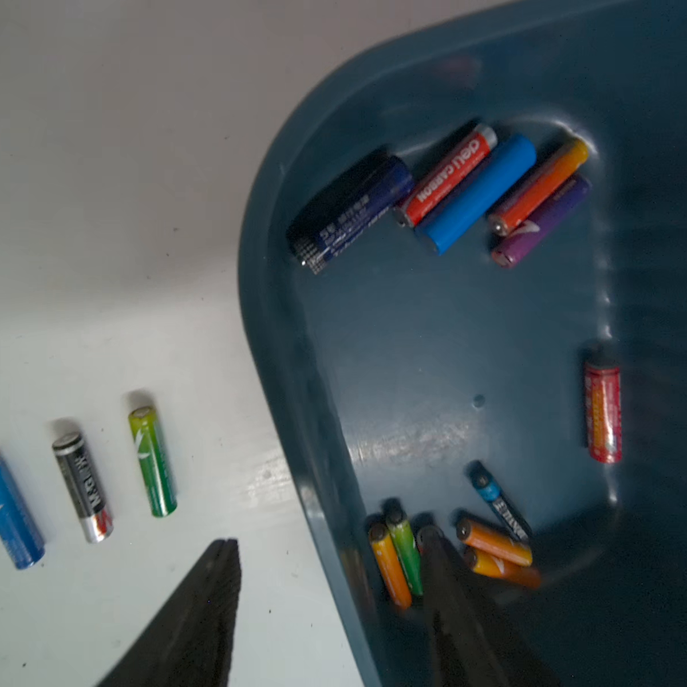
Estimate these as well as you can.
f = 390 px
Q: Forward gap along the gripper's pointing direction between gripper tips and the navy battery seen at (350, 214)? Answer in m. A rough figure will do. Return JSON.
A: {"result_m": 0.08}
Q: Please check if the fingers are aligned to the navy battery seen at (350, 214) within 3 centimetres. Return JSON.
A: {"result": false}
